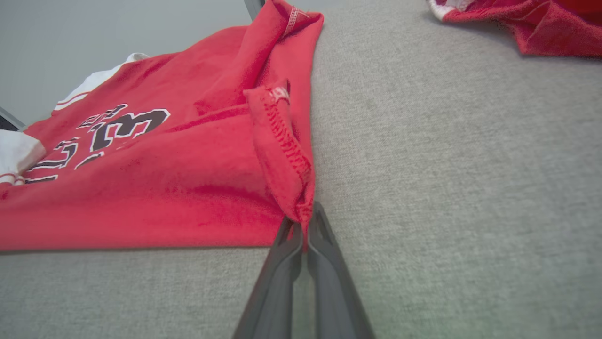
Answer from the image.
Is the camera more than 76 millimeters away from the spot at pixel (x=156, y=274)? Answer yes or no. Yes.
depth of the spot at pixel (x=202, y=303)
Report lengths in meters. 0.100 meters.
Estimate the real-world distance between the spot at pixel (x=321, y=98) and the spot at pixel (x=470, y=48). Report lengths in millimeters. 99 millimeters.
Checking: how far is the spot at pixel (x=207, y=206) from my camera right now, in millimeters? 117 millimeters.
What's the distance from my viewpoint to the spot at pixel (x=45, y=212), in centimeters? 14.7 centimeters.
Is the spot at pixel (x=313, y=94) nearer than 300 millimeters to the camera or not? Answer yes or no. Yes.
